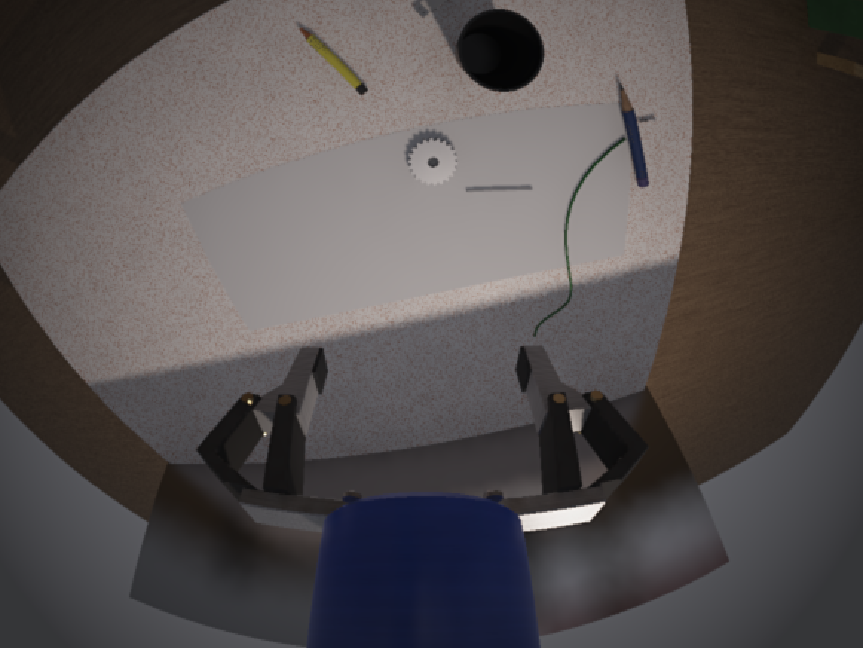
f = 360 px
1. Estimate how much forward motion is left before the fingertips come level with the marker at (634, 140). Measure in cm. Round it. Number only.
30
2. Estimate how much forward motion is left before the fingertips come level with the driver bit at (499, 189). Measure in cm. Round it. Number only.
31
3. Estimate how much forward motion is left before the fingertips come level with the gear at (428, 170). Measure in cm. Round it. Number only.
30
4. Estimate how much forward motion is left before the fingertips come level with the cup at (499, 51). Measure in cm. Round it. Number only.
30
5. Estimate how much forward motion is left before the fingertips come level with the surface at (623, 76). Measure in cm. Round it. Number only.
31
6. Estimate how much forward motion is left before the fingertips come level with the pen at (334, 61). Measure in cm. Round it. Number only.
28
